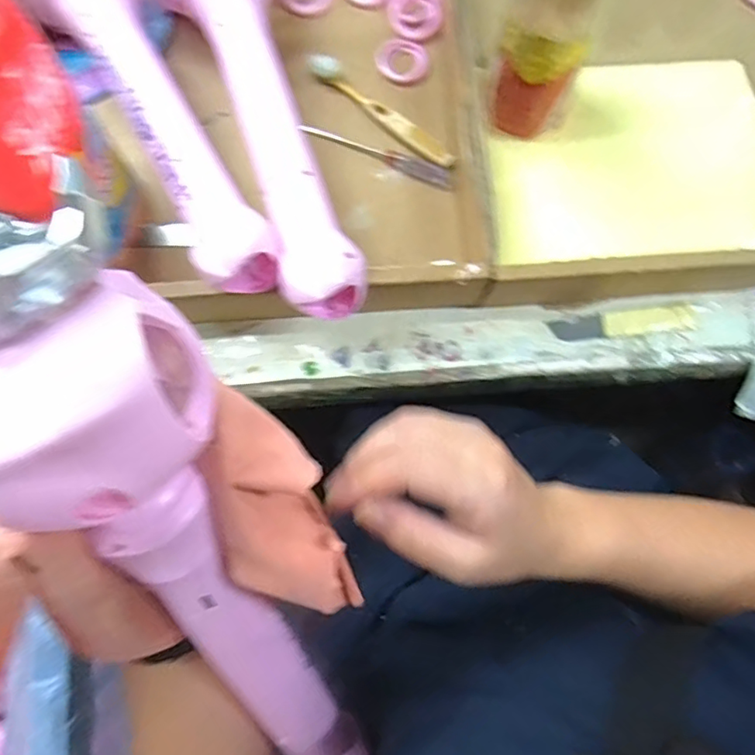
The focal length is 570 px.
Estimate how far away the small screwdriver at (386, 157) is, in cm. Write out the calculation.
Edges: (301, 126), (453, 181)
True size across the line of sight ~ 12.4 cm
Apparent size = sqrt((453 - 301)**2 + (181 - 126)**2) = 162 px
Distance = focal length * true size / apparent size = 570 * 12.4 / 162 = 43.6 cm
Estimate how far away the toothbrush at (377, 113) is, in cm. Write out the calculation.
Edges: (309, 56), (453, 167)
True size across the line of sight ~ 14.3 cm
Apparent size = sqrt((453 - 309)**2 + (167 - 56)**2) = 182 px
Distance = focal length * true size / apparent size = 570 * 14.3 / 182 = 44.8 cm
